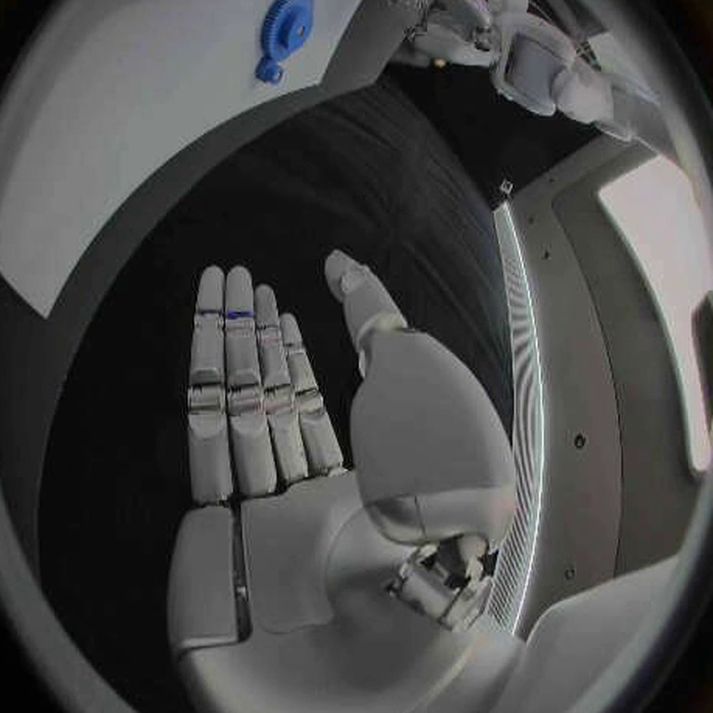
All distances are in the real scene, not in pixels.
Q: distance between point column 491, row 182 and point column 393, row 182?
=> 1.80 m.
What depth would a depth sensor at the camera report for point column 491, row 182?
=> 1.88 m.
Roughly how far is point column 437, row 207 from point column 407, row 160 in the actual scene?
=> 0.35 m.
How much greater is the camera distance to point column 440, row 185 than to point column 379, row 129?
=> 0.24 m.
What depth does the camera see point column 393, row 182 at?
=> 1.09 m.
How far off is point column 440, row 185 from point column 379, row 129?
=> 0.59 m.
Tell me the distance from the viewpoint to point column 437, row 207.
=> 1.29 m.
